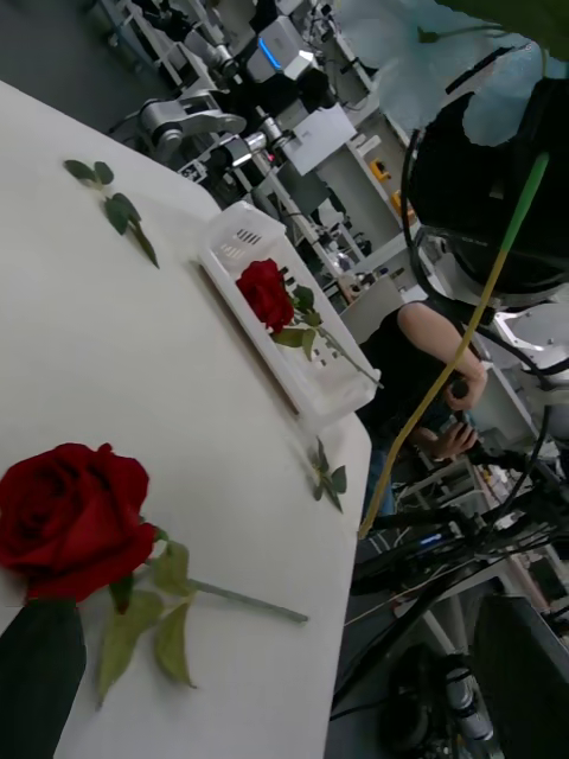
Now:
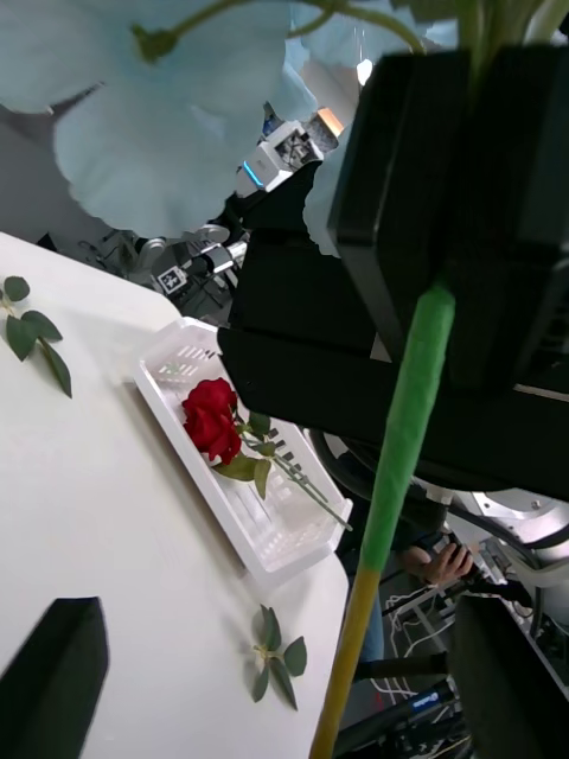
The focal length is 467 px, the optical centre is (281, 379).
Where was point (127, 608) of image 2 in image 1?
[227, 423]
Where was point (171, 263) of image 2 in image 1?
[188, 157]
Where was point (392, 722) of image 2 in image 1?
[402, 555]
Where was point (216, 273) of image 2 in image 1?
[233, 167]
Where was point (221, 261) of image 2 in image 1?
[239, 154]
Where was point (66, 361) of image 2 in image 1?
[149, 238]
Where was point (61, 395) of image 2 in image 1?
[151, 266]
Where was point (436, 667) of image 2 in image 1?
[440, 518]
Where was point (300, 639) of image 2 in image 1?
[342, 468]
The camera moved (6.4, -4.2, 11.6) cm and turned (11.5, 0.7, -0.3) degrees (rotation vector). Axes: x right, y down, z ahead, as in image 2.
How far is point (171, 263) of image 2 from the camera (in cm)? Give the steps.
Same point in image 1: (188, 157)
Lens distortion: small
Corrected for the turn = (188, 157) rotated by (-11.5, -0.7, 0.3) degrees = (190, 262)
Disparity in x = 190 − 171 = 19 px
Pixels from centre = 190 − 281 = -91 px
Depth = (focal length × move right − pixels from centre × move ahead) / disparity = (467 × 6.4 − (-91) × 11.6) / 19 = (2988.8 − (-1055.6)) / 19 = 4044.4 / 19 = 212.9 cm
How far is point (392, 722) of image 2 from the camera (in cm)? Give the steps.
Same point in image 1: (402, 555)
Lens distortion: too large to triangulate
Estimated depth ≈ 99.0 cm
